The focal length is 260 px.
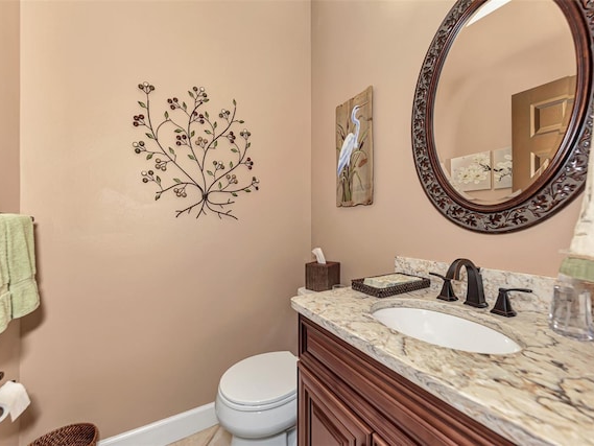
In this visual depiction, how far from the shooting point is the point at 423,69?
3.65 ft

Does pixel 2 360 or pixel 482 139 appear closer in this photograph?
pixel 482 139

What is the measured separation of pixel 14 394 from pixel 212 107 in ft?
5.22

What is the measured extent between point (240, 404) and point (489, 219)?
1.24 metres

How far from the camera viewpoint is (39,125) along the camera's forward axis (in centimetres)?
124

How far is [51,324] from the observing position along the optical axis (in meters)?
1.28

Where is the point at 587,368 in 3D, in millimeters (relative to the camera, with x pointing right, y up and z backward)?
(570, -284, -494)

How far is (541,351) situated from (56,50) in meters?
2.14

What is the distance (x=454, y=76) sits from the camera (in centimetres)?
101

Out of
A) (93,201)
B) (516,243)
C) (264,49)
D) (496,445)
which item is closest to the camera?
(496,445)

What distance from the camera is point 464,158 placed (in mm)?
986

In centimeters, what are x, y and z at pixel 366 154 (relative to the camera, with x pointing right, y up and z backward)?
(39, 38, -142)

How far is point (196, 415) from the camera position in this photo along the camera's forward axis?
1.57 meters

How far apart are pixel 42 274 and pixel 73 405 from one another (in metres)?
0.69

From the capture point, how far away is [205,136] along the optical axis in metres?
1.58

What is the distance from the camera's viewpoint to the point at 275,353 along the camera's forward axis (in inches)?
60.2

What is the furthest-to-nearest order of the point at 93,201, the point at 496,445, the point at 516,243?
the point at 93,201 > the point at 516,243 > the point at 496,445

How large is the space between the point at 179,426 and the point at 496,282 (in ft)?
5.96

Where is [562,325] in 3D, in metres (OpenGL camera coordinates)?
(0.68, -0.26, -0.65)

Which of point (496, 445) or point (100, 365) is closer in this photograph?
point (496, 445)

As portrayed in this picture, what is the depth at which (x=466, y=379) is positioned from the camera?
459mm

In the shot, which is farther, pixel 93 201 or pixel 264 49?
pixel 264 49

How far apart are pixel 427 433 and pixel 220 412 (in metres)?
1.00
